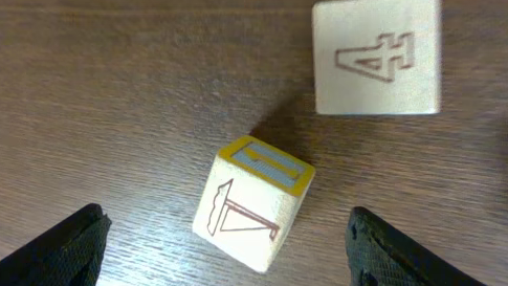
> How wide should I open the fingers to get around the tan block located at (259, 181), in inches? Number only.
1.2
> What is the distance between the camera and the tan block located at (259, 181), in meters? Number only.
0.105
